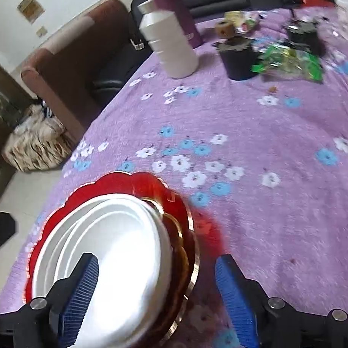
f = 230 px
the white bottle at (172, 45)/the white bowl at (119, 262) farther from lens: white bottle
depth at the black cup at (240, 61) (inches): 12.5
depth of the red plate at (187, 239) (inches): 7.0
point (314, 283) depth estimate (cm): 14.9
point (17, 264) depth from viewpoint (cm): 29.3
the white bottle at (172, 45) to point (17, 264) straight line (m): 0.456
